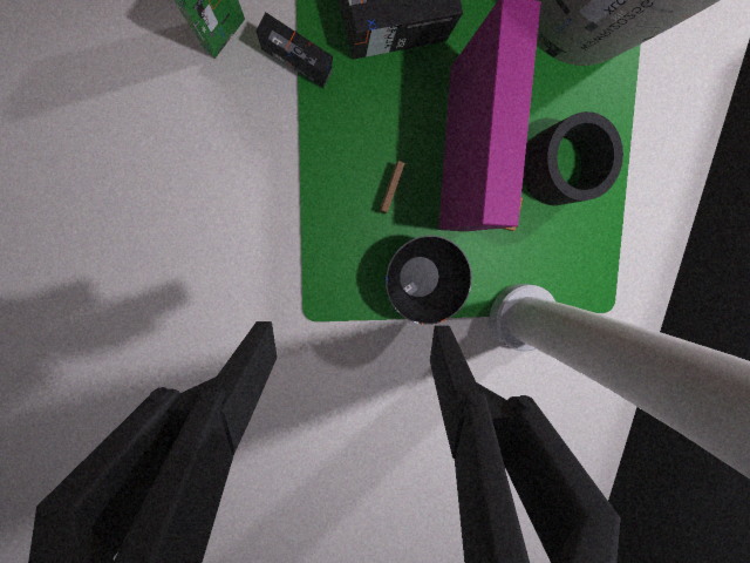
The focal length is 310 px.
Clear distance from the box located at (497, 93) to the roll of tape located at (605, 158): 71mm
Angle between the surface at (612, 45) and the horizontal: 84 deg
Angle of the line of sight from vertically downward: 11 deg
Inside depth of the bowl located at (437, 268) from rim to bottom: 40mm
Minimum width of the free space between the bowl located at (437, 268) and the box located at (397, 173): 46mm
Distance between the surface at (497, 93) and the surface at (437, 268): 193mm
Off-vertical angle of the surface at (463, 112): 0 deg
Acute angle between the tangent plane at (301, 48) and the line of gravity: 90 deg
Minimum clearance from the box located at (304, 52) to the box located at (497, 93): 141mm
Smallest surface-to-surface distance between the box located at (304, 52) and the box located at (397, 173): 116mm
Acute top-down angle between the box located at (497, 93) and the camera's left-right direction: 87 deg
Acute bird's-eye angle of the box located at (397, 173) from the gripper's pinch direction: 72 deg
